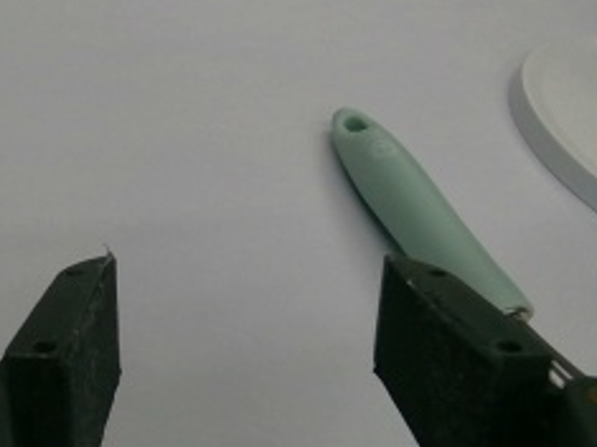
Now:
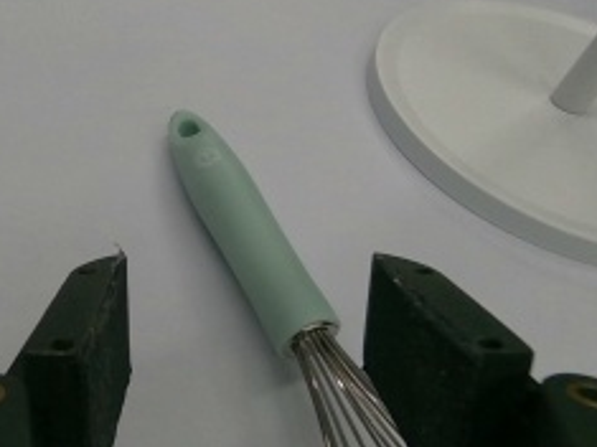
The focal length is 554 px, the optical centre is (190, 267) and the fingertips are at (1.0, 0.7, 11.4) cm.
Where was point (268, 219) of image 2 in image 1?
[449, 211]
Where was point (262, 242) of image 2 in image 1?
[447, 230]
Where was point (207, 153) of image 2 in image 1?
[383, 146]
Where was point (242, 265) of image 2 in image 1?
[423, 251]
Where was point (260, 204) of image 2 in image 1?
[439, 196]
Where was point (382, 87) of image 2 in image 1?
[532, 109]
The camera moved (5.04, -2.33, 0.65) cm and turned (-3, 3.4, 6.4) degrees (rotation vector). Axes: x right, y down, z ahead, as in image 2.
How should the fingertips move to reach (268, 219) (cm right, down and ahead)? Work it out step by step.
In image 1: (449, 211)
Lens distortion: small
Corrected for the turn = (449, 211) rotated by (3, -3.4, -6.4) degrees = (403, 157)
Disparity in x = 403 - 268 = 135 px
Pixels from centre = 403 - 190 = 213 px
Depth = (focal length * move right - pixels from centre * move ahead) / disparity = (554 * 5.04 - 213 * 0.65) / 135 = (2792.16 - 138.45) / 135 = 2653.71 / 135 = 19.7 cm
Right of the camera = (x - centre x) * depth / focal length = (268 - 190) * 19.7 / 554 = 2.8 cm
Down from the camera = (y - centre y) * depth / focal length = (219 - 267) * 19.7 / 554 = -1.7 cm
From the fingertips = (right, down, depth) - fingertips = (2.8, -1.7, 19.7) - (1.0, 0.7, 11.4) = (1.8, -2.4, 8.3) cm
Would closing now pinch that exact spot? no
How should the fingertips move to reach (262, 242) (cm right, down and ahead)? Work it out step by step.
In image 1: (447, 230)
Lens distortion: small
Corrected for the turn = (447, 230) rotated by (3, -3.4, -6.4) degrees = (402, 176)
Disparity in x = 402 - 262 = 140 px
Pixels from centre = 402 - 190 = 212 px
Depth = (focal length * move right - pixels from centre * move ahead) / disparity = (554 * 5.04 - 212 * 0.65) / 140 = (2792.16 - 137.8) / 140 = 2654.36 / 140 = 19.0 cm
Right of the camera = (x - centre x) * depth / focal length = (262 - 190) * 19.0 / 554 = 2.5 cm
Down from the camera = (y - centre y) * depth / focal length = (242 - 267) * 19.0 / 554 = -0.9 cm
From the fingertips = (right, down, depth) - fingertips = (2.5, -0.9, 19.0) - (1.0, 0.7, 11.4) = (1.5, -1.6, 7.6) cm
Would closing now pinch that exact spot? no
